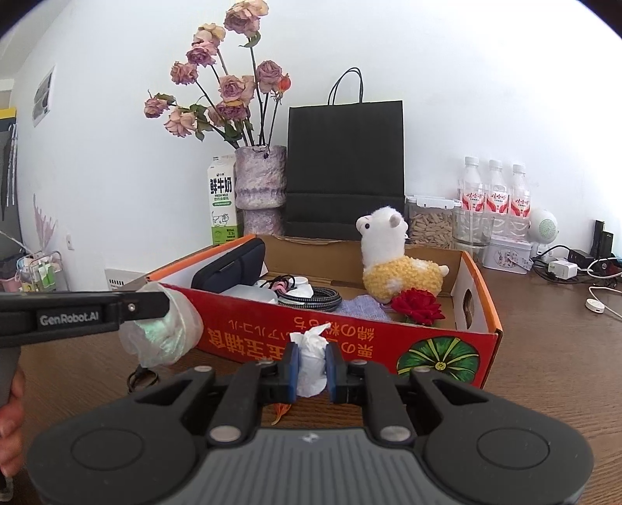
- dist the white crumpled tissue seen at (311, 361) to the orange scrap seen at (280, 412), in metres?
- Roughly 0.101m.
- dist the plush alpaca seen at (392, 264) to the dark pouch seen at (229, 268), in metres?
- Roughly 0.195m.
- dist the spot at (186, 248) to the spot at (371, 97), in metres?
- Roughly 0.727m.
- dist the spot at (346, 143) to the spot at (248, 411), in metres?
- Roughly 0.580m.
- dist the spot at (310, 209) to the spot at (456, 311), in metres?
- Roughly 0.387m.
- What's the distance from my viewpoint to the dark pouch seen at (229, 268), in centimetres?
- Approximately 32.2cm.
